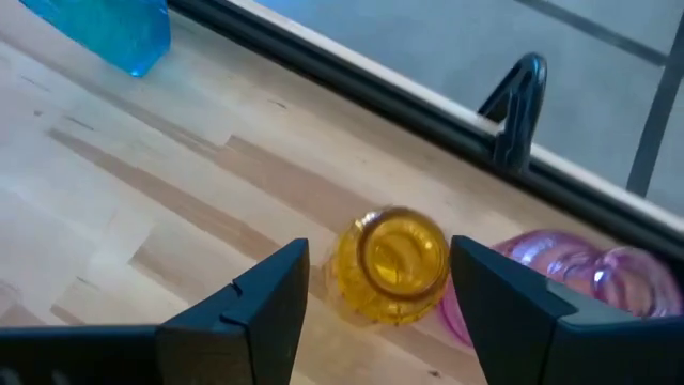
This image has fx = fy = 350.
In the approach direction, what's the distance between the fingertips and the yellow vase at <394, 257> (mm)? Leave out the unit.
31
